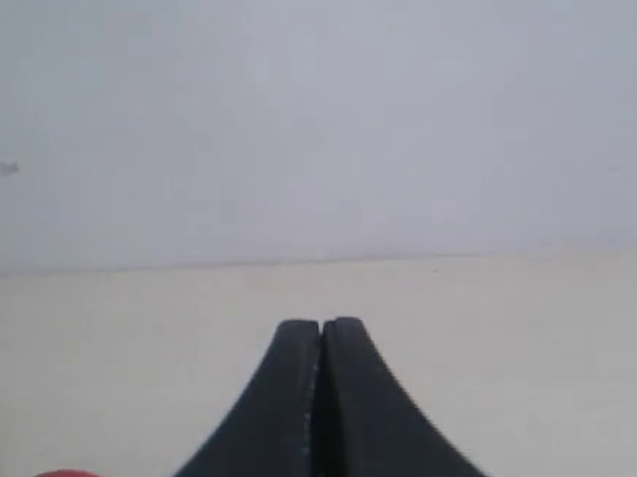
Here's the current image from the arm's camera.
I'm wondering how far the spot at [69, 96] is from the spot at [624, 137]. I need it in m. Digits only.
0.462
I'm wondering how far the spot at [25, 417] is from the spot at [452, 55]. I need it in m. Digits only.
0.431
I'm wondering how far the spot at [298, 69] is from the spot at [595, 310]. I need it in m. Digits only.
0.301
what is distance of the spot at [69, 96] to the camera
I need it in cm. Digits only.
61.6
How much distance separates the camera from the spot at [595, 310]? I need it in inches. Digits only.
22.7
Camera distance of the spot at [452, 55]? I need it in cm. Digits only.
55.3
